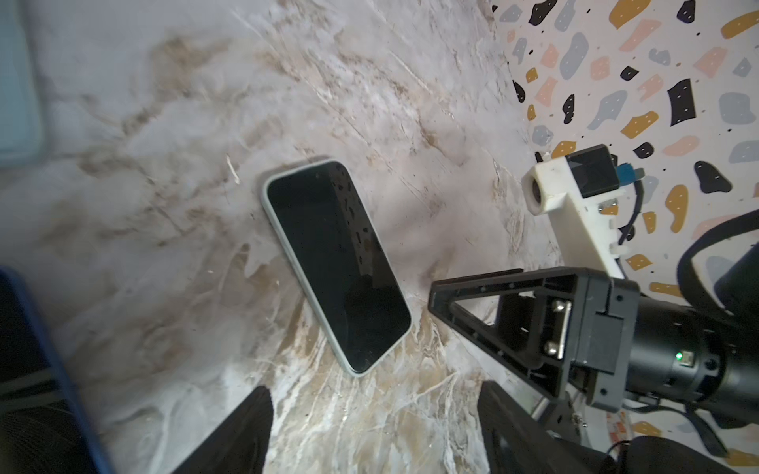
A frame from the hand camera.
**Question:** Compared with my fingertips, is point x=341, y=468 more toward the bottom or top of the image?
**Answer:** bottom

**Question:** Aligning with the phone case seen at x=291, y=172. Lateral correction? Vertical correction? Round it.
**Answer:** left by 6 cm, up by 5 cm

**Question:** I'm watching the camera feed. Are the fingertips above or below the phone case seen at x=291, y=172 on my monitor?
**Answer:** below

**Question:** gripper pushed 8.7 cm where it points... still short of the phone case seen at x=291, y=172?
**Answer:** yes

